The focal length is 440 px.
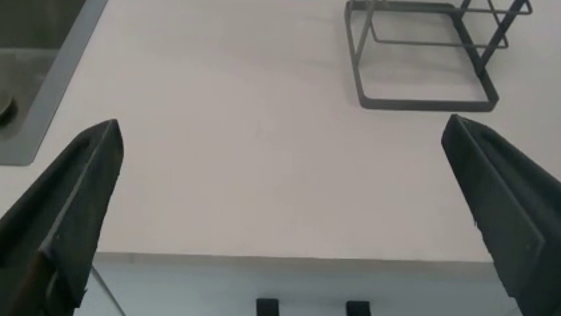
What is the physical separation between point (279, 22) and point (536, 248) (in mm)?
346

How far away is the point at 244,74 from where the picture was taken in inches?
13.91

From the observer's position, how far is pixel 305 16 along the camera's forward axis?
40.6cm

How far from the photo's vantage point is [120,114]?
0.316m

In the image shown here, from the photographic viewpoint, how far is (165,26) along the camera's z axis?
15.00 inches

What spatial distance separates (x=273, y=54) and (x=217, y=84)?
0.061 metres

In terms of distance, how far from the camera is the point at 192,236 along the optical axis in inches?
10.42

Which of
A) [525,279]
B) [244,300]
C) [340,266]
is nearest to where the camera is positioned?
[525,279]

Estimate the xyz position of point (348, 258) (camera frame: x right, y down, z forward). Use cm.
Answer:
(4.1, 6.1, 26.6)

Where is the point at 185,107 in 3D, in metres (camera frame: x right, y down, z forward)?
(-0.072, -0.038, 0.326)

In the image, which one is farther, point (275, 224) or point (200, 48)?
point (200, 48)

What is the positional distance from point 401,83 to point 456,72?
0.174 ft

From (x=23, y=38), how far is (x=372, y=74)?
1.653ft

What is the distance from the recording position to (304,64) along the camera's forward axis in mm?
366

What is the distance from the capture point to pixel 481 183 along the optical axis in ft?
0.361

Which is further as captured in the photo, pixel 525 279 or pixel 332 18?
pixel 332 18

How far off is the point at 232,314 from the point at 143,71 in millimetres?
222

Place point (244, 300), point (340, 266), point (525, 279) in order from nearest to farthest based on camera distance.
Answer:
point (525, 279) → point (340, 266) → point (244, 300)

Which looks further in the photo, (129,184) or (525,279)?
(129,184)

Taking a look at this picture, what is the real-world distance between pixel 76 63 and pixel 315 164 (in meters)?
0.211

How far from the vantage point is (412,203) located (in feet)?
0.964

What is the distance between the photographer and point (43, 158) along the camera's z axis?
294 mm

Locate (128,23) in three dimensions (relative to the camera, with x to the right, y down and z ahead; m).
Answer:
(-0.137, -0.121, 0.379)
